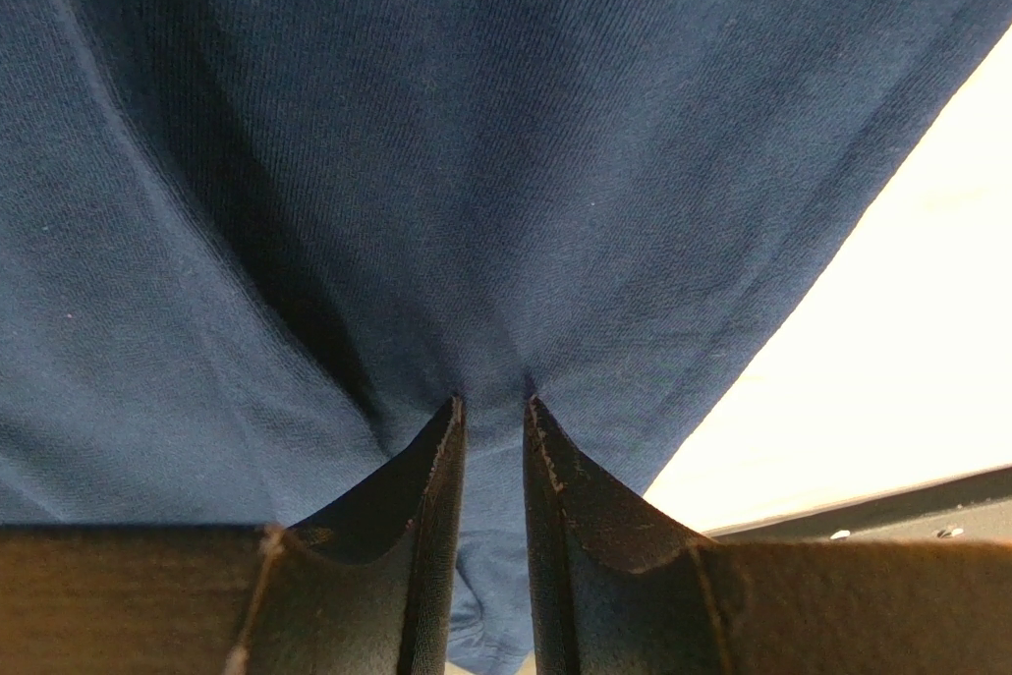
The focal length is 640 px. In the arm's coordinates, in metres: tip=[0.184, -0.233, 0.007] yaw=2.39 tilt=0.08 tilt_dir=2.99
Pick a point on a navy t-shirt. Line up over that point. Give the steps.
Navy t-shirt: at (300, 190)
Where the gripper would land: (491, 409)
Error right in the picture ≈ -0.031 m
Error up in the picture ≈ 0.061 m
Picture right, in the arm's axes = (cos(yaw), sin(yaw)) = (cos(2.39), sin(2.39)) = (-0.731, 0.683)
Picture up, in the arm's axes = (-sin(yaw), cos(yaw)) = (-0.683, -0.731)
Move = error right · picture right + error up · picture up = -0.031 · (-0.731, 0.683) + 0.061 · (-0.683, -0.731) = (-0.019, -0.066) m
New position = tip + move = (0.184, -0.233) + (-0.019, -0.066) = (0.165, -0.299) m
Distance to move = √((-0.019)² + (-0.066)²) = 0.069 m
Lined up already (within 0.02 m)? 0.069 ≥ 0.02, so no
